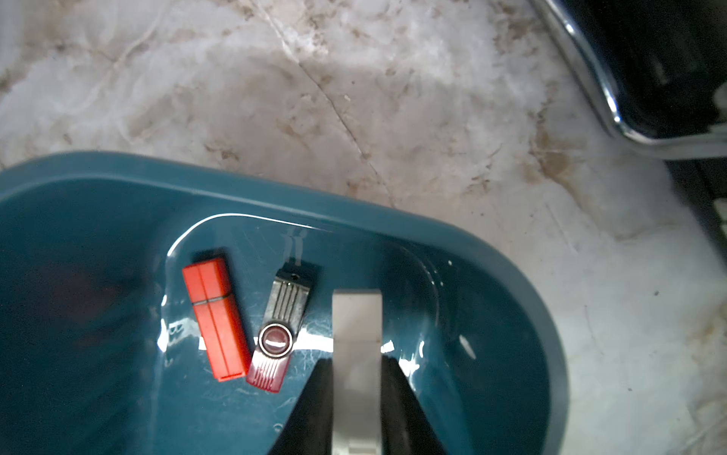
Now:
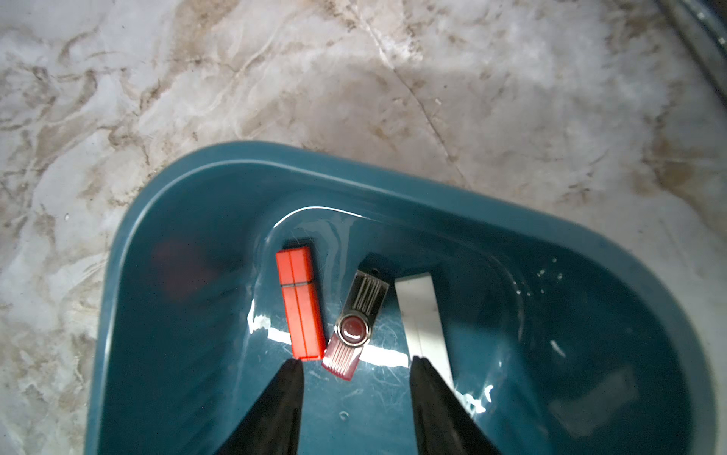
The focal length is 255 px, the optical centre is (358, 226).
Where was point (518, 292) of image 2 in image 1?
[432, 282]
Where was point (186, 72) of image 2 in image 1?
[46, 60]
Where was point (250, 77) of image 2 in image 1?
[132, 68]
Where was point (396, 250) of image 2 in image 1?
[316, 252]
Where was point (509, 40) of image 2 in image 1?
[410, 37]
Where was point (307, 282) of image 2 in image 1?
[222, 297]
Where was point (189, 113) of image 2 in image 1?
[56, 111]
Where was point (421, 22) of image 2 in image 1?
[323, 14]
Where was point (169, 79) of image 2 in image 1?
[22, 68]
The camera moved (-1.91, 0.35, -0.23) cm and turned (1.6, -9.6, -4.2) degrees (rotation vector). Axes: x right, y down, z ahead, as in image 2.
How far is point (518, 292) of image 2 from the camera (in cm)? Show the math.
Match in image 1: (432, 282)
Lens distortion: small
Corrected for the turn = (432, 282) rotated by (-1.6, 9.6, 4.2) degrees = (477, 301)
Parallax in x = 477 - 518 = -41 px
Pixels from centre = 477 - 358 = 119 px
Depth = (focal length * move right - pixels from centre * move ahead) / parallax = (255 * (-1.91) - 119 * (-0.23)) / (-41) = (-487.05 - (-27.37)) / (-41) = -459.68 / (-41) = 11.2 cm
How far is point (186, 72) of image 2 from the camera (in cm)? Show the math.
Match in image 1: (46, 60)
Lens distortion: small, but non-square pixels can throw off triangulation
Depth: about 13.8 cm
